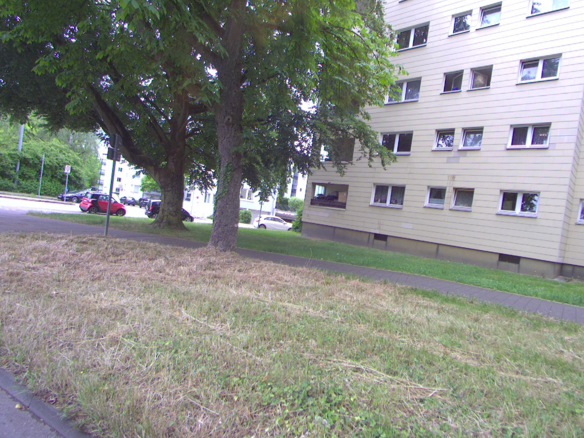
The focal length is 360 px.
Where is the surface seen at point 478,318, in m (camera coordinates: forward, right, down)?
(5.19, 2.77, 1.42)

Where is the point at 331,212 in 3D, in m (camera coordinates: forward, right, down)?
(21.09, 2.34, -0.38)

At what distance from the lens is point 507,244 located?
14.4 meters

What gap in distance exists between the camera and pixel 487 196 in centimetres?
1512

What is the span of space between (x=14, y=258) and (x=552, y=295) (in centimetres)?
1118

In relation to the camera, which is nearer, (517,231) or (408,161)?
(517,231)

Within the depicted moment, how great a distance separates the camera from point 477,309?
6.03 m

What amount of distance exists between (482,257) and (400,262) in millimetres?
4513

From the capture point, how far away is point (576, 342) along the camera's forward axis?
15.1 feet

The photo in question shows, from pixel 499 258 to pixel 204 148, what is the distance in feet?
49.8

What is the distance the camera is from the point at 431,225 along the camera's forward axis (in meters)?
16.7

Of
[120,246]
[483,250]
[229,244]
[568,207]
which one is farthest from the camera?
[483,250]

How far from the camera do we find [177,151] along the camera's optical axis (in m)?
15.9

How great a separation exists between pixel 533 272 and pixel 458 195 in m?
4.45

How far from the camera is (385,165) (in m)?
15.3

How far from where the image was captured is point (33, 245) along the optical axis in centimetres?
725

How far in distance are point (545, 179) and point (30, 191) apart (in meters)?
44.3

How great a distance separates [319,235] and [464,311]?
16021mm

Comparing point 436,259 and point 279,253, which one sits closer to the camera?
point 279,253

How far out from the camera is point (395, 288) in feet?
23.6

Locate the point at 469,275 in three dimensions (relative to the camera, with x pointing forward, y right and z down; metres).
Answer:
(11.54, 5.83, 1.79)

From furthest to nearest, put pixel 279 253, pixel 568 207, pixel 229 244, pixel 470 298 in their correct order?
pixel 568 207 > pixel 279 253 > pixel 229 244 > pixel 470 298

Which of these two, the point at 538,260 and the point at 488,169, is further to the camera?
the point at 488,169
